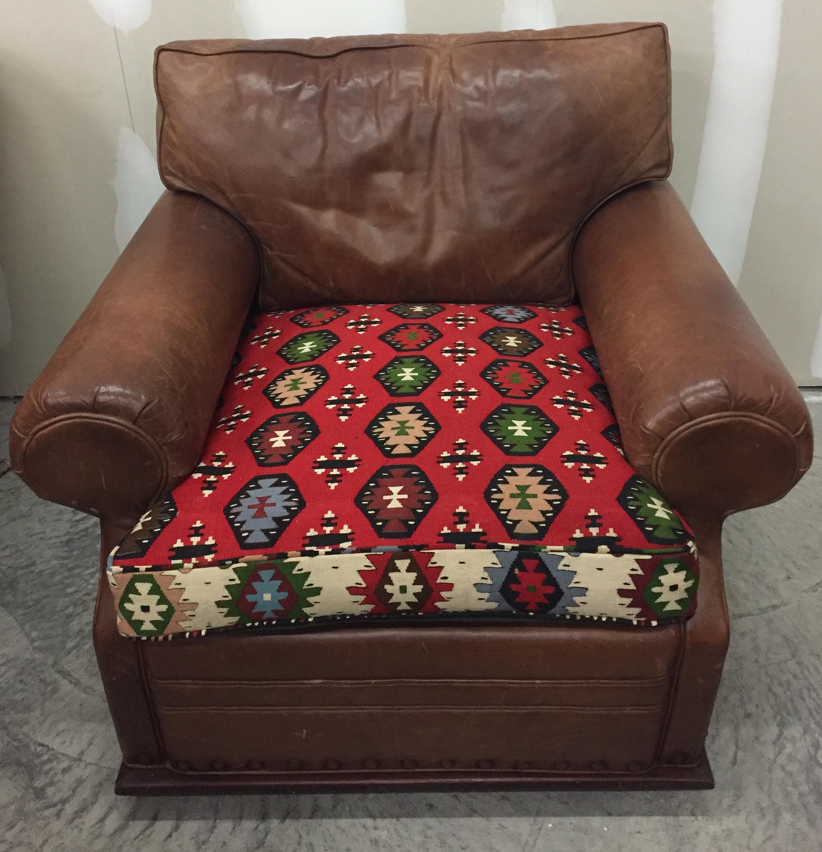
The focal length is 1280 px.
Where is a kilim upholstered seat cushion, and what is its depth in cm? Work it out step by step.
Position in the image: (407, 483)
Endpoints: (143, 517), (632, 470)
Span in pixels = sqrt((632 - 143)^2 + (517 - 470)^2) = 491 px
True span: about 57.3 cm
Depth = focal length * true span / span in pixels = 1280 * 57.3 / 491 = 149.4 cm
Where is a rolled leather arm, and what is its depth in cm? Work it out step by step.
Position in the image: (140, 366)
Endpoints: (66, 504), (222, 210)
Span in pixels = sqrt((222 - 66)^2 + (504 - 210)^2) = 333 px
True span: about 39.8 cm
Depth = focal length * true span / span in pixels = 1280 * 39.8 / 333 = 153.0 cm
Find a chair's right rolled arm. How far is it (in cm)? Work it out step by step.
Position in the image: (686, 359)
Endpoints: (612, 201), (755, 505)
Span in pixels = sqrt((755 - 612)^2 + (505 - 201)^2) = 336 px
True span: about 39.6 cm
Depth = focal length * true span / span in pixels = 1280 * 39.6 / 336 = 150.9 cm
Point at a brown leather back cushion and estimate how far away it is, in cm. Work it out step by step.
Position in the image: (414, 152)
Endpoints: (159, 160), (669, 143)
Span in pixels = sqrt((669 - 159)^2 + (160 - 143)^2) = 510 px
True span: about 73.4 cm
Depth = focal length * true span / span in pixels = 1280 * 73.4 / 510 = 184.2 cm
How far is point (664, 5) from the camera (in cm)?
203.2
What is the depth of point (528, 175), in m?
1.84
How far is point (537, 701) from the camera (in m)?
1.56
